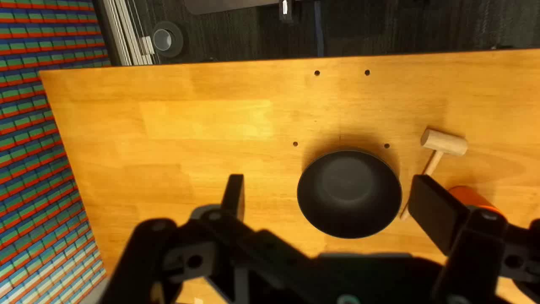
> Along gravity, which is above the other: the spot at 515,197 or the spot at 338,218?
the spot at 338,218
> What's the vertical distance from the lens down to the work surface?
53.8 centimetres
